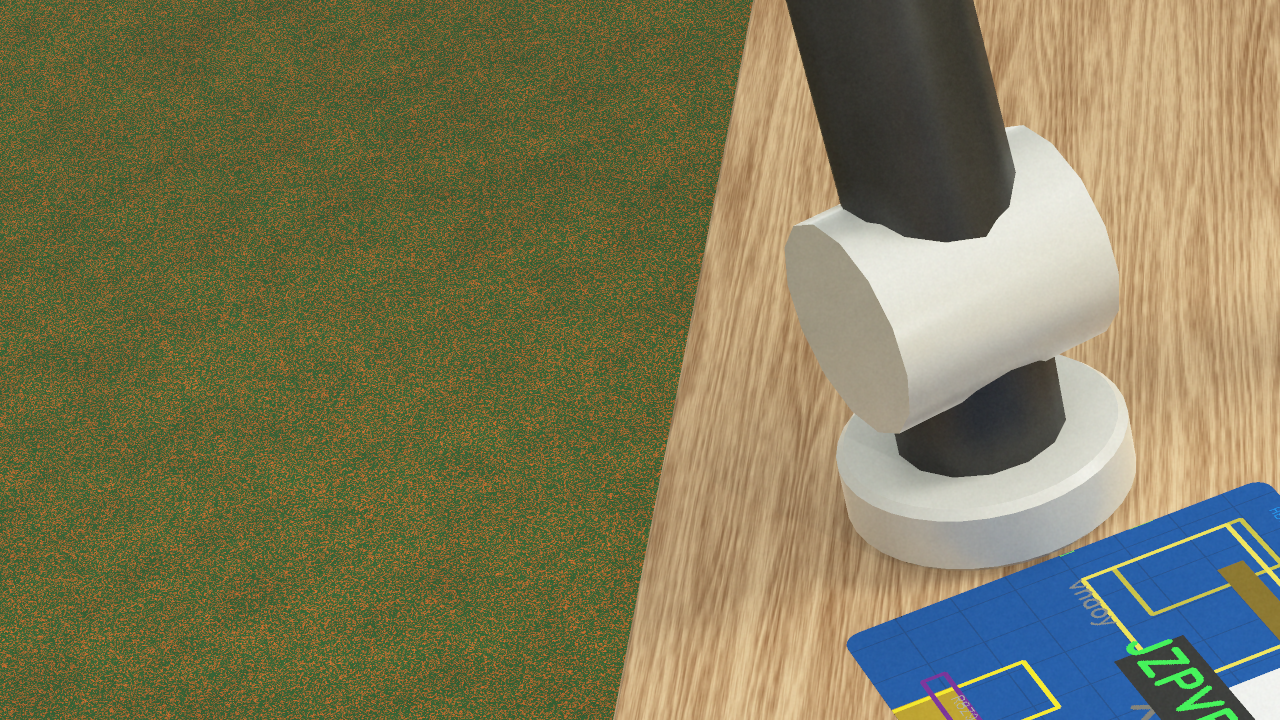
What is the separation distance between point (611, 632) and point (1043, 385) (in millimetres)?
1148

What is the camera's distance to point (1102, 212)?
2.099 m

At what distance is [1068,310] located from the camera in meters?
1.824

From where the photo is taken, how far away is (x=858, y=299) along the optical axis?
5.922 feet

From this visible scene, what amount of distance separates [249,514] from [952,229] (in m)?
1.483

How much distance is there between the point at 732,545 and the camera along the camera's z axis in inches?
75.48

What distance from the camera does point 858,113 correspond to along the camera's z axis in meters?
1.778

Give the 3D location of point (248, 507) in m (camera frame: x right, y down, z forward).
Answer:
(-0.309, 0.116, 3.209)

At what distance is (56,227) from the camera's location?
12.017 ft

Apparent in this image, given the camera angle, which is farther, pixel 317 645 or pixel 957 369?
pixel 317 645

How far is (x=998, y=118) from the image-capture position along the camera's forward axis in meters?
1.805

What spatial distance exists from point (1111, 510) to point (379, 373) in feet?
5.030

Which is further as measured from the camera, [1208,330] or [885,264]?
[1208,330]

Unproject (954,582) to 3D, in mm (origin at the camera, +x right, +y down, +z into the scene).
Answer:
(143, 102, 1856)

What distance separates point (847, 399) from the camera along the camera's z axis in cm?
186.9

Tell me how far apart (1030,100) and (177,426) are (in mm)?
1284

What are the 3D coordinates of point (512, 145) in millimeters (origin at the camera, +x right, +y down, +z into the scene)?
(-113, -191, 3616)

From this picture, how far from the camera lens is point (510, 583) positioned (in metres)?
3.047

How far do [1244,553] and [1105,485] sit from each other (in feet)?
0.238

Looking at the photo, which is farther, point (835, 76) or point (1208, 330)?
point (1208, 330)

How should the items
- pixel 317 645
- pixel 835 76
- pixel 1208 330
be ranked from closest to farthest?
pixel 835 76 < pixel 1208 330 < pixel 317 645

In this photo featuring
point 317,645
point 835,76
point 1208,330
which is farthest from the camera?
point 317,645

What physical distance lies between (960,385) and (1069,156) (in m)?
0.368
